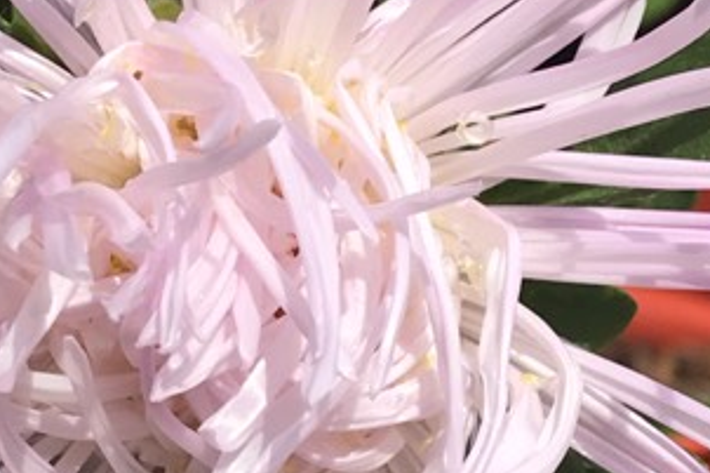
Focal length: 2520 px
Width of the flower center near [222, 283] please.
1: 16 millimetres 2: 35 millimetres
2
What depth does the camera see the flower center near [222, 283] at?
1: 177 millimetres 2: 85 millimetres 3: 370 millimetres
1
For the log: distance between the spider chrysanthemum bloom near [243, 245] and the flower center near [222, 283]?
3 millimetres
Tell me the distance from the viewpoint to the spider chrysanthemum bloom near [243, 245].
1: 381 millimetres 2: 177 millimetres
2
